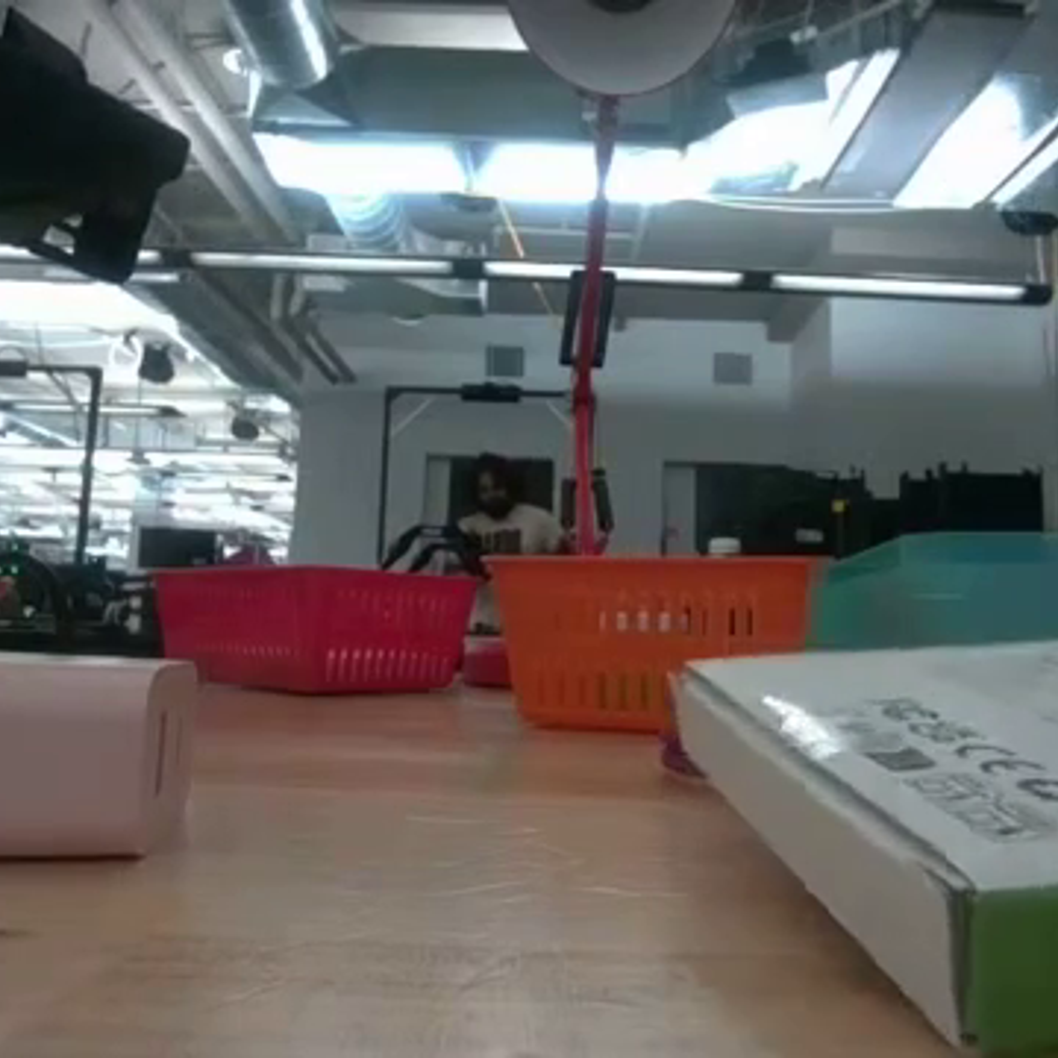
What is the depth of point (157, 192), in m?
0.339
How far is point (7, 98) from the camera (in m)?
0.232
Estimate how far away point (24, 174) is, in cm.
23.4
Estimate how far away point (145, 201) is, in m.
0.335
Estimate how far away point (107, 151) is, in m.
0.233
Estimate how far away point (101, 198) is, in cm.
25.2
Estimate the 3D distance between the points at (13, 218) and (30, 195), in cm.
1.6
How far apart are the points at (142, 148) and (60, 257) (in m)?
0.099
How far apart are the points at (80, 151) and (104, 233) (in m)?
0.119
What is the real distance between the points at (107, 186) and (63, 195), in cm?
1.4
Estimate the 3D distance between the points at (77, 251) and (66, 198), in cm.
9.5
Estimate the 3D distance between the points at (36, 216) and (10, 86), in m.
0.038
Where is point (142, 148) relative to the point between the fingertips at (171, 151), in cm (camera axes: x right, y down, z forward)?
-0.5, 0.1, -0.4
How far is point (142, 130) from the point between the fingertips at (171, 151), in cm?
0.8
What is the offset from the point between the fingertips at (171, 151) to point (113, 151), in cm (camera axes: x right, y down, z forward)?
-1.2, 0.2, -0.5
